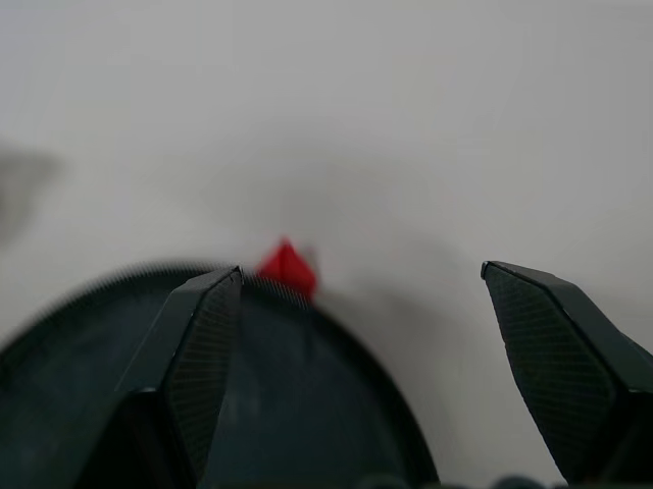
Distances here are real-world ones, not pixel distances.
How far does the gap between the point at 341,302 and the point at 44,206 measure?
16.5 cm

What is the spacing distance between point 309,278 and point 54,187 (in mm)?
150

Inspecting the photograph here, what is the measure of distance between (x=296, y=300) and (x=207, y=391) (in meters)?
0.083

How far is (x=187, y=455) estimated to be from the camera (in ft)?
0.208

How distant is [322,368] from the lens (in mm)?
148

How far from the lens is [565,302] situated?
0.072 m

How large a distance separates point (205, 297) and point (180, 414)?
22mm

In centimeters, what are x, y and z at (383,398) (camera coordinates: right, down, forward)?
(2.2, 5.6, 14.4)

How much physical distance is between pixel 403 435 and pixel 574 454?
0.265ft

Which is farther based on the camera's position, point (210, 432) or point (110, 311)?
point (110, 311)

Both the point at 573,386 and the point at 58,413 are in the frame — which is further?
the point at 58,413

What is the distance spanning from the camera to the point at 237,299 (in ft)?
0.333

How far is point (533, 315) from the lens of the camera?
0.258 ft

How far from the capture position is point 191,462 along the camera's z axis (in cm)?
6.4

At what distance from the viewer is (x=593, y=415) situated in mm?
62

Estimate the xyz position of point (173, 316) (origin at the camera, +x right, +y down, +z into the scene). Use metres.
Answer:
(-0.026, 0.013, 0.071)

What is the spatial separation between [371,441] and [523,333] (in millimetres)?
80

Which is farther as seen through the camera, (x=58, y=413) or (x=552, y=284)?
(x=58, y=413)

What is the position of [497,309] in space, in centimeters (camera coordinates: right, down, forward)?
(4.3, 1.6, 9.7)

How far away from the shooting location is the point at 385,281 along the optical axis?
0.163 meters

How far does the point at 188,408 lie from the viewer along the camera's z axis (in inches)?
2.54
